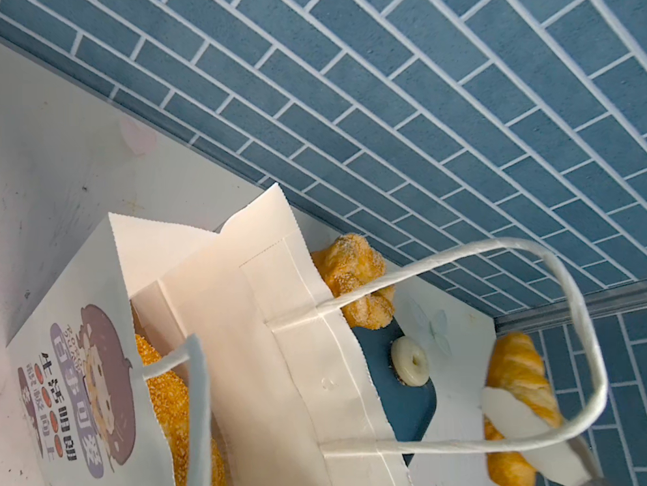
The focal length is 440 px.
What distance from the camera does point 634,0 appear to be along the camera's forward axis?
1.695 ft

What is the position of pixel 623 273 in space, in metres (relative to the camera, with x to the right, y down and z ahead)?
(0.486, 0.052, 0.932)

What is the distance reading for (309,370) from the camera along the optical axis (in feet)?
0.81

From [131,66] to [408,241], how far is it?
1.752ft

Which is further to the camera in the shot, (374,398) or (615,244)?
(615,244)

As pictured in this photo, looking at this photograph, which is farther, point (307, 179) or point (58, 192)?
point (307, 179)

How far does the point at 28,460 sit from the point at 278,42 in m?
0.48

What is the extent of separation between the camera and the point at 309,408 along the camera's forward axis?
0.25 meters

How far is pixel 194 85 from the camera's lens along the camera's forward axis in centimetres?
54.6

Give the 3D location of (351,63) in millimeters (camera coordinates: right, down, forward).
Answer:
(25, -192, 544)

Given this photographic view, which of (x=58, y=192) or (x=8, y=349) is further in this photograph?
(x=58, y=192)

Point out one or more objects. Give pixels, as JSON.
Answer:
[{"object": "golden bun", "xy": [180, 431]}, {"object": "sugar-dusted cake", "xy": [354, 274]}]

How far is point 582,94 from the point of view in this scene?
1.972ft

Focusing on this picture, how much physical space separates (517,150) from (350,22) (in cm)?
29.0

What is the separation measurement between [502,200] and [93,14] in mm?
619

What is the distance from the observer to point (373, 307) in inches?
23.09

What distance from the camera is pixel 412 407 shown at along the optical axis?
70.2cm

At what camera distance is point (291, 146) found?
2.102ft
